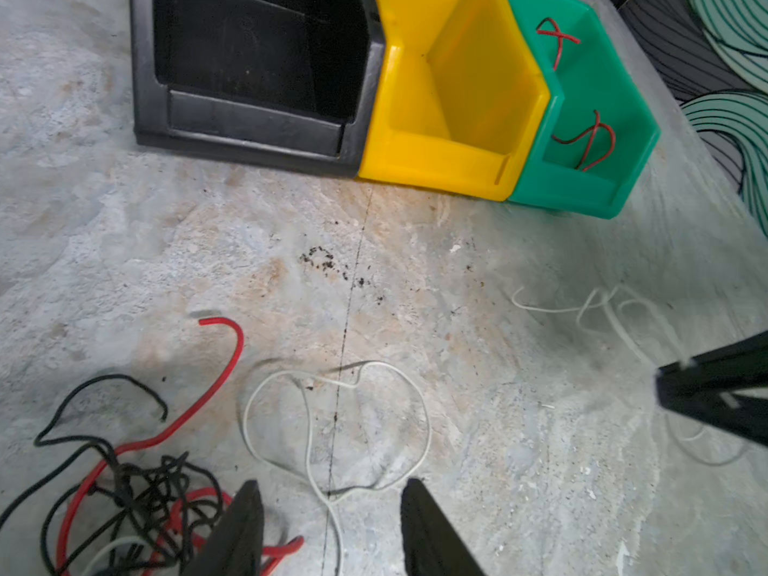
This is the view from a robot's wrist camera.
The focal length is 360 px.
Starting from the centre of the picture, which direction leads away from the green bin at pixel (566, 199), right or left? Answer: left
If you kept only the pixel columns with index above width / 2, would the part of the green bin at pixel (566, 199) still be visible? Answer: yes
